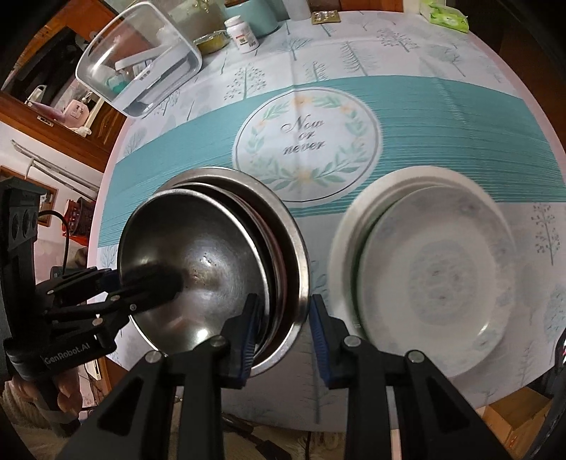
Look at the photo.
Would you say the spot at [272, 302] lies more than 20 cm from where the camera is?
No

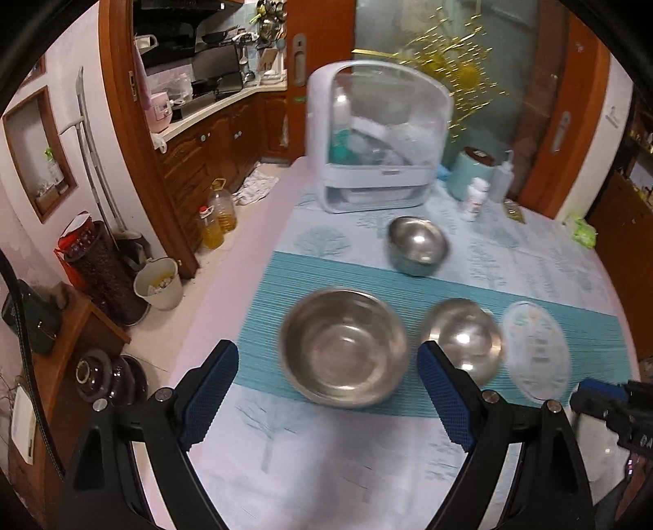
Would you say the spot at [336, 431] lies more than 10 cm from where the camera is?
Yes

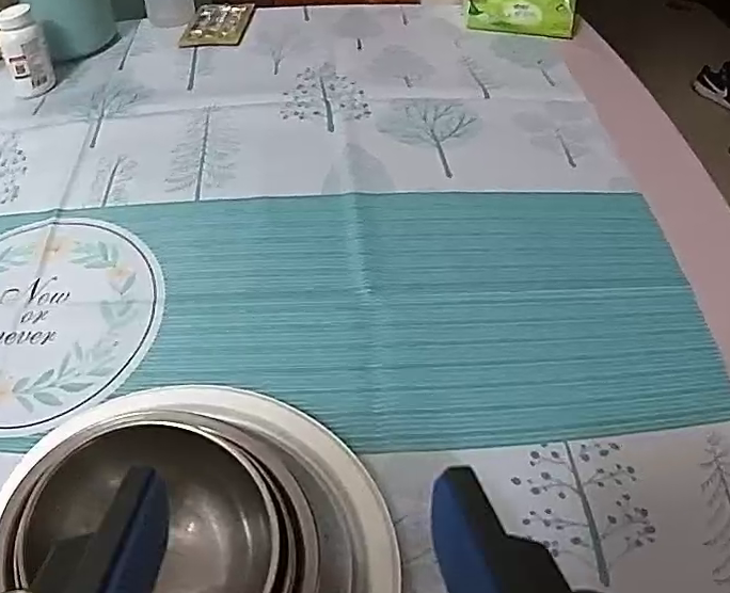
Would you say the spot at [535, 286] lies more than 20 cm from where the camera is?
Yes

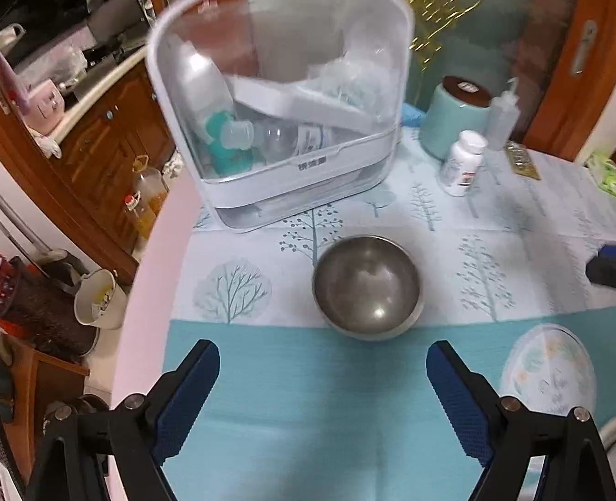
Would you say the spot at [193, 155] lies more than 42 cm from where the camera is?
No

